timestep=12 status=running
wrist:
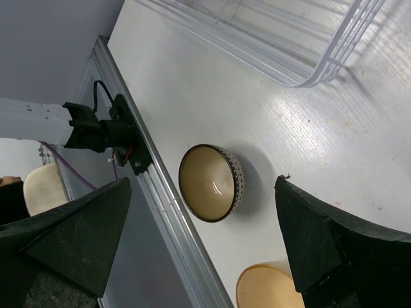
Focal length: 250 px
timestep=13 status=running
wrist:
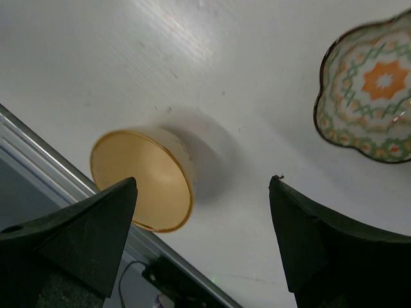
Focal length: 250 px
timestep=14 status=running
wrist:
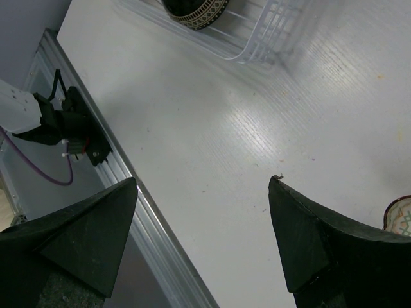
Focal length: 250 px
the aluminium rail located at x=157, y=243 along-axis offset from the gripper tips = 9.8 cm
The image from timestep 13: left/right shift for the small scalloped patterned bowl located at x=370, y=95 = right: 12.9 cm
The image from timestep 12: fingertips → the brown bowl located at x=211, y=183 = 26.6 cm
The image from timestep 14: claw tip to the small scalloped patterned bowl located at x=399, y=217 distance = 25.4 cm
